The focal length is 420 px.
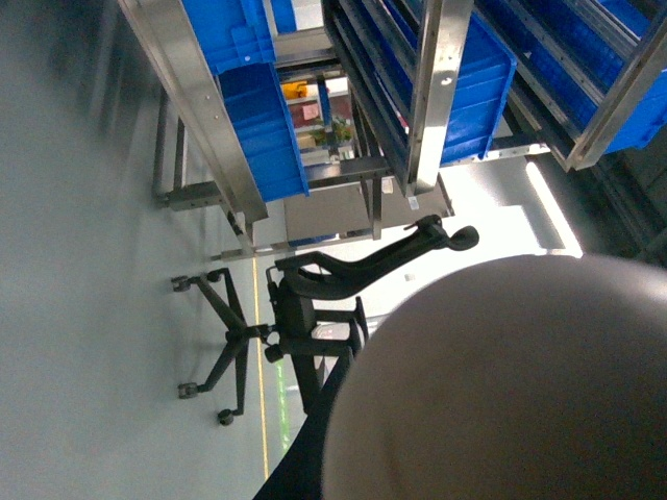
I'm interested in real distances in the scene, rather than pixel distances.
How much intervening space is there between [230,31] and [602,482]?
0.974 metres

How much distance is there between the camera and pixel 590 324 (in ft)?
0.336

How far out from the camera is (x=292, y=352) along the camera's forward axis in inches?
55.14

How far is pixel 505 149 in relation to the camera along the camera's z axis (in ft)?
4.540

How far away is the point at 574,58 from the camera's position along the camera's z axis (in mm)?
1205

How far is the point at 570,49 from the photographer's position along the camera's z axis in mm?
1227

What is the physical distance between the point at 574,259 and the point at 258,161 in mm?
1112

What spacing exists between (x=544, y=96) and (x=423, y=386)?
1.511 meters

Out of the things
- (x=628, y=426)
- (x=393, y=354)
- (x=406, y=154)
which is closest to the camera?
(x=628, y=426)

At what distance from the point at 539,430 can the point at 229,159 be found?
3.522ft

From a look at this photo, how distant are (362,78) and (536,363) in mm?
1588

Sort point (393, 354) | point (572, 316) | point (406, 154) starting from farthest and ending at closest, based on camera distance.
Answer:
1. point (406, 154)
2. point (393, 354)
3. point (572, 316)

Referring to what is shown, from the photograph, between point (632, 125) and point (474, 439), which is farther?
point (632, 125)

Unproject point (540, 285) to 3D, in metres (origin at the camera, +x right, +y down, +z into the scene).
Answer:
(0.056, 0.008, 0.119)

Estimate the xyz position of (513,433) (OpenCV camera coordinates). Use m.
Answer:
(0.038, 0.039, 0.093)

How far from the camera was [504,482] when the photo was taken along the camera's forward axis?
0.090m

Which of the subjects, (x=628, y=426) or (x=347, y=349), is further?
(x=347, y=349)

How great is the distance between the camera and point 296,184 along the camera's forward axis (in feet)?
4.166

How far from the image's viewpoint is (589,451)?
8.6 centimetres

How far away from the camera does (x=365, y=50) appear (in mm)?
1498

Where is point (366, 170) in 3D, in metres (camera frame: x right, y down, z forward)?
(0.077, -0.299, 1.407)
